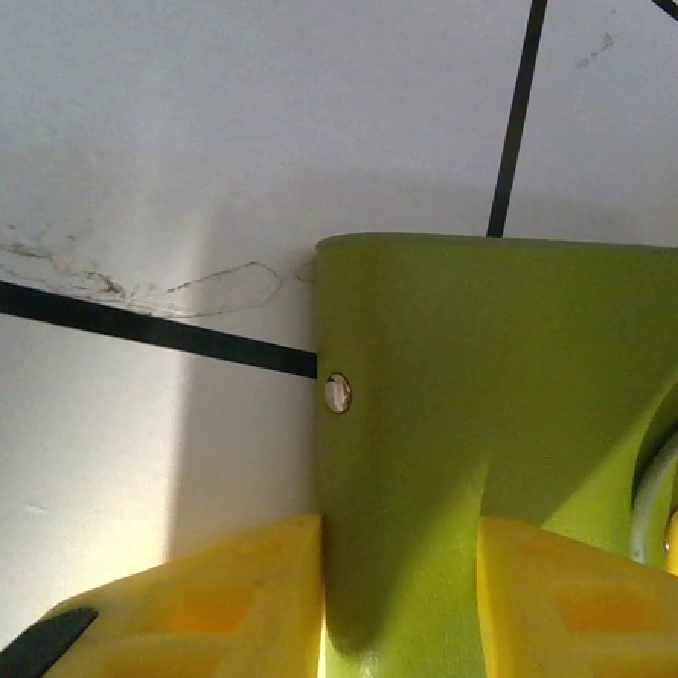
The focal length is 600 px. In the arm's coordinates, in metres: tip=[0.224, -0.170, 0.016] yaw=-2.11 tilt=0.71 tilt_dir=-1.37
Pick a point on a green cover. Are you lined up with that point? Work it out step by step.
Green cover: pixel (515, 369)
Where the gripper would land if it went straight down: (399, 545)
Gap right in the picture ≈ 0.016 m
Gap up in the picture ≈ 0.027 m
Picture right, in the arm's axes = (cos(yaw), sin(yaw)) = (cos(-2.11), sin(-2.11)) = (-0.513, -0.858)
Picture up, in the arm's axes = (-sin(yaw), cos(yaw)) = (0.858, -0.513)
Move = gap right · picture right + gap up · picture up = 0.016 · (-0.513, -0.858) + 0.027 · (0.858, -0.513) = (0.015, -0.028) m
New position = tip + move = (0.224, -0.170) + (0.015, -0.028) = (0.239, -0.198) m
Distance to move = √(0.015² + (-0.028)²) = 0.032 m
Lined up (within 0.02 m)? 0.032 ≥ 0.02, so no
